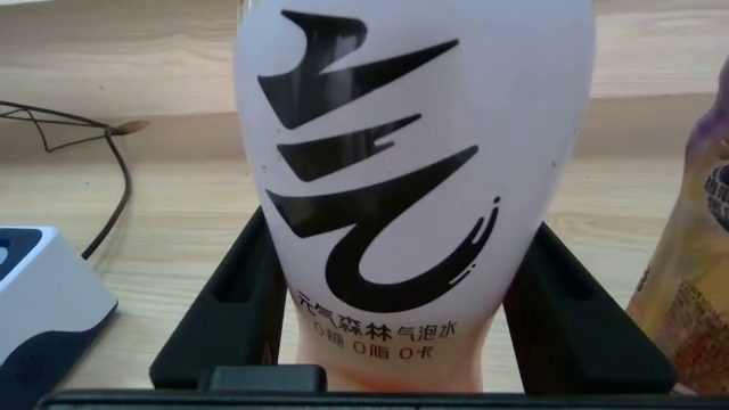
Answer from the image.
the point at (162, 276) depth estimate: 10.1 in
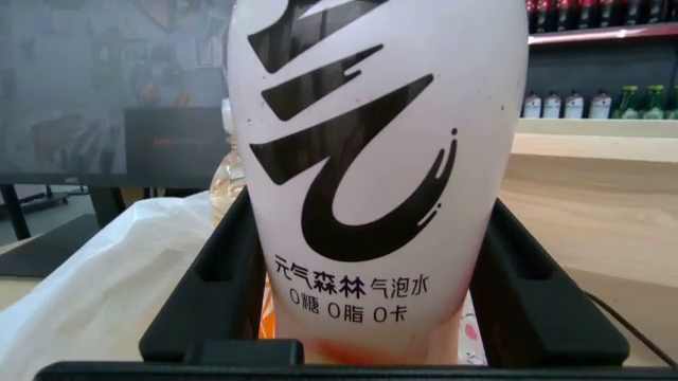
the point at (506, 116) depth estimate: 2.7 in
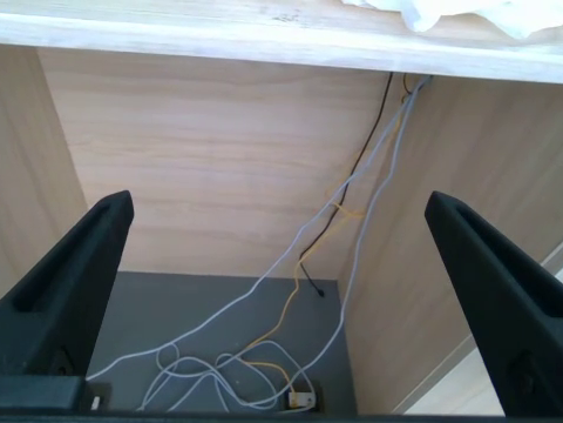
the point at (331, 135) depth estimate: 34.9 in
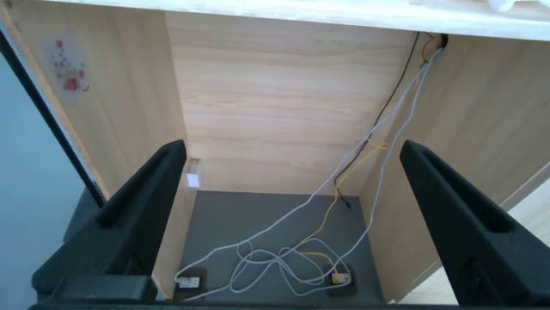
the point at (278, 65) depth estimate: 33.5 in
